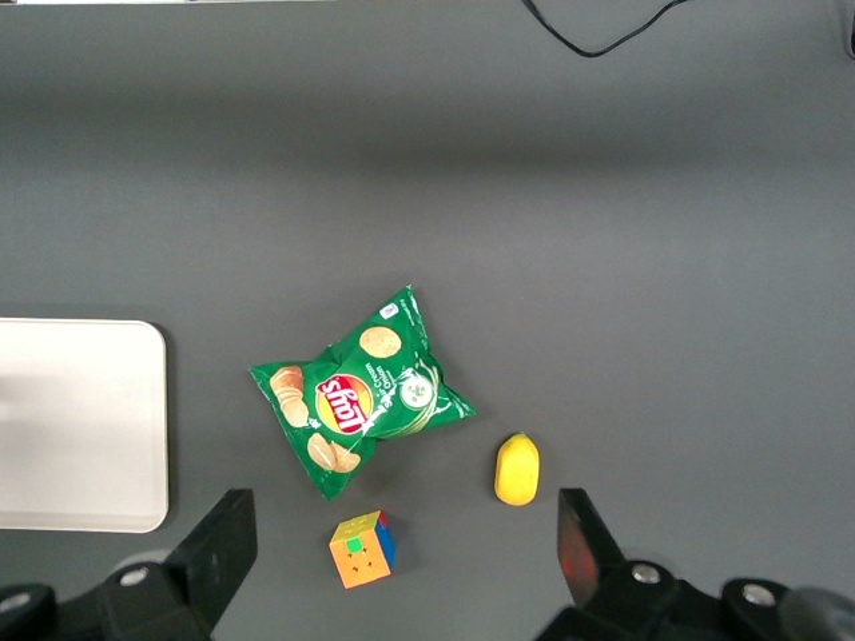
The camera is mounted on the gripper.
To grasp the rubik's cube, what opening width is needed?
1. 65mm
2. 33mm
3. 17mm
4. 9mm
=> 1.
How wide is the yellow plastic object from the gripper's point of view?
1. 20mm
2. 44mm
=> 2.
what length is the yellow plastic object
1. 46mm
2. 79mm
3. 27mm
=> 2.
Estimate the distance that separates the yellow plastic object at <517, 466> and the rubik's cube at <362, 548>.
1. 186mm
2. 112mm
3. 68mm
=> 1.
